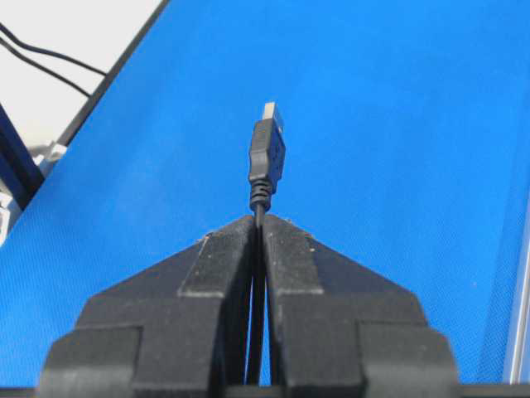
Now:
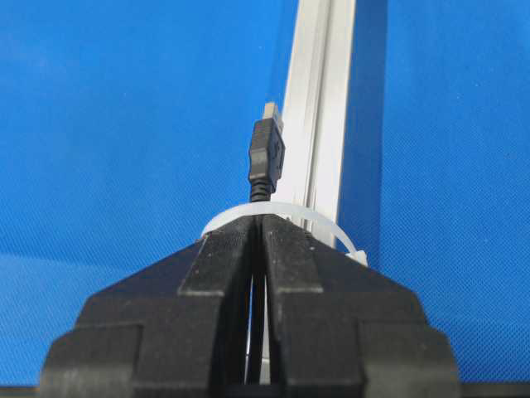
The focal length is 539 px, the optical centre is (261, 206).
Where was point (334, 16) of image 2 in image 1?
out of view
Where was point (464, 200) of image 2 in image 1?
out of view
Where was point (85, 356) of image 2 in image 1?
on the gripper
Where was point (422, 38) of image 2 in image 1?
out of view
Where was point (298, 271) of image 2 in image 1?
on the gripper
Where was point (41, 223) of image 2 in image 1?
out of view
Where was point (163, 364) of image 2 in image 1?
on the gripper
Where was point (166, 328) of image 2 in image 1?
on the gripper
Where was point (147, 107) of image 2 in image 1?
hidden
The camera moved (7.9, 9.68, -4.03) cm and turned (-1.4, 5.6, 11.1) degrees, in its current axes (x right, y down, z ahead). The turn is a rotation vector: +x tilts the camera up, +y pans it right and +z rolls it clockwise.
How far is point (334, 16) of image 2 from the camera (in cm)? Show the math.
In image 1: out of view, so can't triangulate
Estimated depth ≈ 28.2 cm
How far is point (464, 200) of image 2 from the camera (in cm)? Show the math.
In image 1: out of view, so can't triangulate
Estimated depth ≈ 25.8 cm
